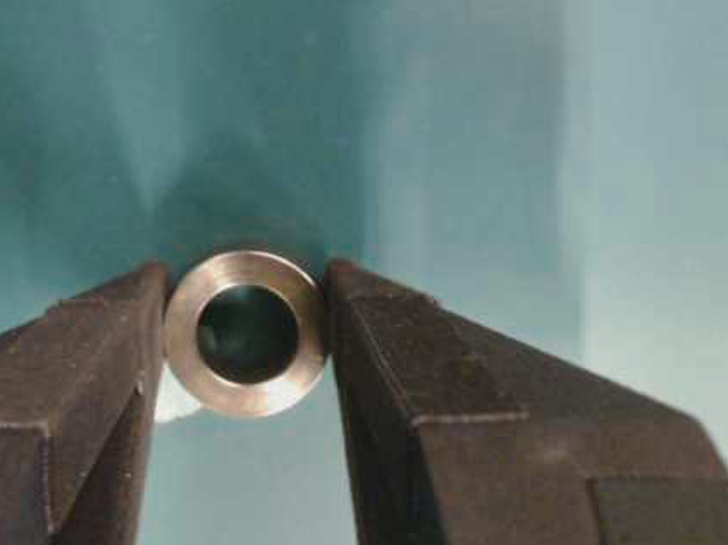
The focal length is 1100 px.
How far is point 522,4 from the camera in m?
0.150

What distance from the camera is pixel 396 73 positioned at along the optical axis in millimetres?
150

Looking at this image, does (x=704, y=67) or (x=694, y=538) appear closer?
(x=694, y=538)

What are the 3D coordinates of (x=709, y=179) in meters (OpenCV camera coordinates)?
(0.048, -0.013, 0.157)

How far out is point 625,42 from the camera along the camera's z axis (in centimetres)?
15.2

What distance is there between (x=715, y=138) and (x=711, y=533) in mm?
93

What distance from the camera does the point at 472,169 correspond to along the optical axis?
153mm

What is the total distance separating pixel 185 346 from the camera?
0.165 m

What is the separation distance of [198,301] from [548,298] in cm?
5.1

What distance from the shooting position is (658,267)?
0.159 meters

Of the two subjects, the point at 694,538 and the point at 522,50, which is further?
the point at 522,50

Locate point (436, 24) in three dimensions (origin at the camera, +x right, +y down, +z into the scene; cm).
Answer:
(1.0, -3.4, 14.9)

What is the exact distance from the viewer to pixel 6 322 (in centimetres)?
15.2

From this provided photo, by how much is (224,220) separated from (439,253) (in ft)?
0.100

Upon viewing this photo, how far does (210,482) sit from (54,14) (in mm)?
70

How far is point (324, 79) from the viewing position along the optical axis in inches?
5.87

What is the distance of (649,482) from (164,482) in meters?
0.093

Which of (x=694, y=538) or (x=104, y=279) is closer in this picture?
(x=694, y=538)

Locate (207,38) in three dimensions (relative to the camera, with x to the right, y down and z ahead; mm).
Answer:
(-21, -32, 146)

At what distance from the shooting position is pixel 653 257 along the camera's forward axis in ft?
0.520
